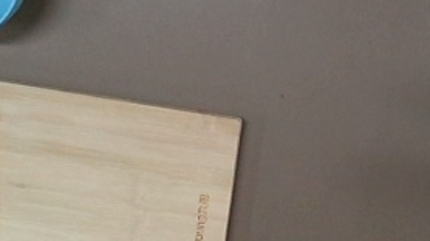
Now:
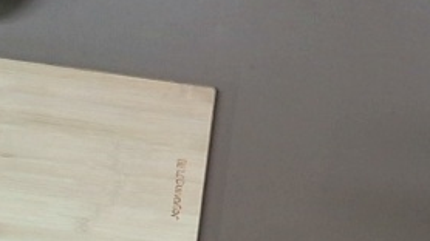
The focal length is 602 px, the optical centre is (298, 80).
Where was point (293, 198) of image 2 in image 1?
[323, 238]
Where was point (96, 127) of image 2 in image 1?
[114, 158]
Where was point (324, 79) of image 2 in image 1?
[359, 111]
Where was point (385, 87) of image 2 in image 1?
[428, 120]
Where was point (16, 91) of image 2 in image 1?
[30, 119]
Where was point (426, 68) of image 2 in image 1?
out of view
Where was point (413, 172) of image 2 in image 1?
out of view
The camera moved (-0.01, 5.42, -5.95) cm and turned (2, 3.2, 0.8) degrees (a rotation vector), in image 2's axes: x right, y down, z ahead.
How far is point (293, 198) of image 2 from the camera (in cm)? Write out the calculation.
Same point in image 1: (323, 238)
Lens distortion: small
Corrected for the turn = (323, 238) rotated by (-2, -3.2, -0.8) degrees = (292, 260)
Disparity in y = 260 - 198 = 62 px
Pixels from centre = 260 - 80 = 180 px
Depth = (focal length · move down - pixels from centre · move ahead) / disparity = (602 · 5.42 - 180 · (-5.95)) / 62 = (3262.84 - (-1071)) / 62 = 4333.84 / 62 = 69.9 cm
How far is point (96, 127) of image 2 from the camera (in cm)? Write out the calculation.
Same point in image 1: (114, 158)
Lens distortion: small
Corrected for the turn = (114, 158) rotated by (-2, -3.2, -0.8) degrees = (77, 184)
Disparity in y = 184 - 127 = 57 px
Pixels from centre = 184 - 80 = 104 px
Depth = (focal length · move down - pixels from centre · move ahead) / disparity = (602 · 5.42 - 104 · (-5.95)) / 57 = (3262.84 - (-618.8)) / 57 = 3881.64 / 57 = 68.1 cm
